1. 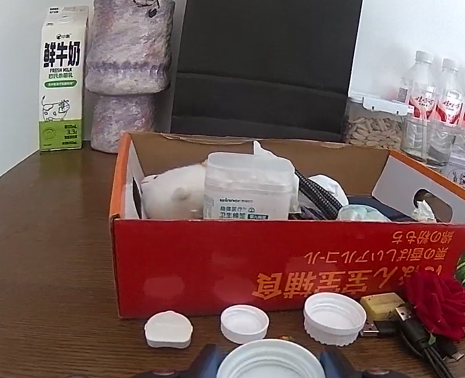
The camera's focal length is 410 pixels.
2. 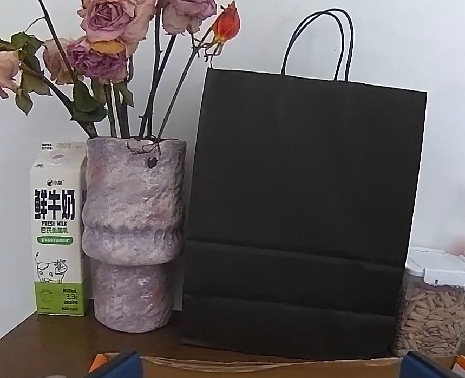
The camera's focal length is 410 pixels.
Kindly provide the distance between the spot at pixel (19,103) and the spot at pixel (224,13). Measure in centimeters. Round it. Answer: ~25 cm
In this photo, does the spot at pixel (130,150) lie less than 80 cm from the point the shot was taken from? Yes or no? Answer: yes
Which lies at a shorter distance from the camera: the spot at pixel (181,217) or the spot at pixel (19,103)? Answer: the spot at pixel (19,103)
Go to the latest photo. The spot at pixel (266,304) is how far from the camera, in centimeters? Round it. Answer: ~46 cm
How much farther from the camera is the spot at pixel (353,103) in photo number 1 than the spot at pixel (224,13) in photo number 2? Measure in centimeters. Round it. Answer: 26 cm
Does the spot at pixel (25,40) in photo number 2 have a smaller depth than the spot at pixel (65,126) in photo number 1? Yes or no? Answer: yes
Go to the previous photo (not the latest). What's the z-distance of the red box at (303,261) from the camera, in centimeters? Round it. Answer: ~25 cm
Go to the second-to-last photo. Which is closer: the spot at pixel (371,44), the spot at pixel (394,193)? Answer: the spot at pixel (394,193)
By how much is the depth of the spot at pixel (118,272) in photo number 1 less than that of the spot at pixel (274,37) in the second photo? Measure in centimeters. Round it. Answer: 31 cm
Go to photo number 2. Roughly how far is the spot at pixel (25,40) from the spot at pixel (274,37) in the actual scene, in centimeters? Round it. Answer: ~33 cm
